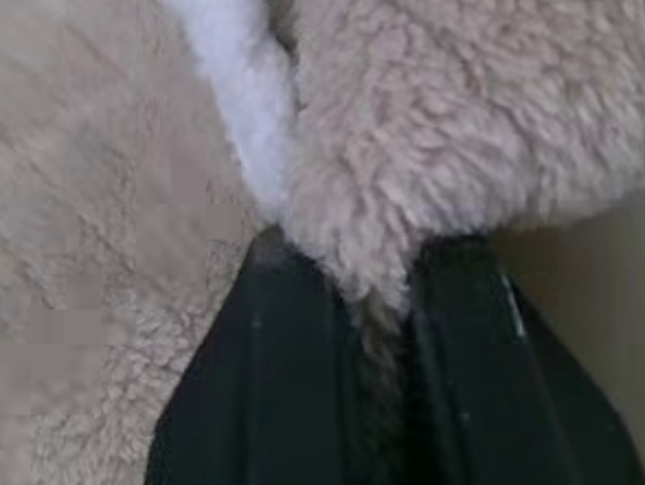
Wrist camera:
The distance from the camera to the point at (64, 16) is 13.0 cm.
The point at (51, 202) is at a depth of 11.6 cm.
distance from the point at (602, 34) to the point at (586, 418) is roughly 3.5 cm
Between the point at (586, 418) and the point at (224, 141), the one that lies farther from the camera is the point at (224, 141).
